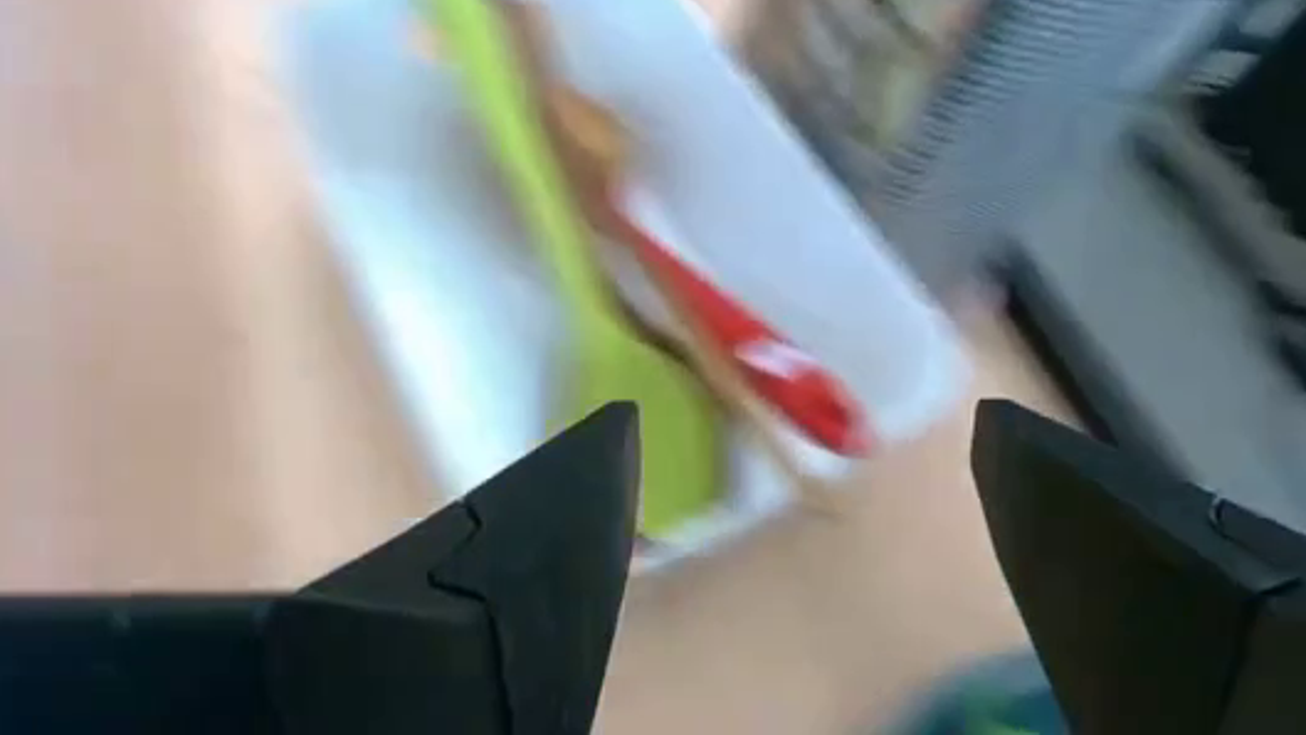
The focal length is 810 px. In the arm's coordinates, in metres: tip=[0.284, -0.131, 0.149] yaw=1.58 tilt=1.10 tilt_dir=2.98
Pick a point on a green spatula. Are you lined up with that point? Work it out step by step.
Green spatula: pixel (620, 368)
Where the gripper would land, going straight down: (590, 715)
Gap right in the image ≈ -0.008 m (measured parallel to the ground, though from here the point appears right of the landing spot)
Gap up in the image ≈ 0.086 m
Image right, in the arm's axes = (cos(yaw), sin(yaw)) = (cos(1.58), sin(1.58)) = (-0.009, 1.000)
Image up, in the arm's axes = (-sin(yaw), cos(yaw)) = (-1.000, -0.009)
Move = gap right · image right + gap up · image up = -0.008 · (-0.009, 1.000) + 0.086 · (-1.000, -0.009) = (-0.086, -0.009) m
New position = tip + move = (0.284, -0.131) + (-0.086, -0.009) = (0.198, -0.140) m
Length of the move = √((-0.086)² + (-0.009)²) = 0.086 m
Lined up (within 0.02 m)? 0.086 ≥ 0.02, so no
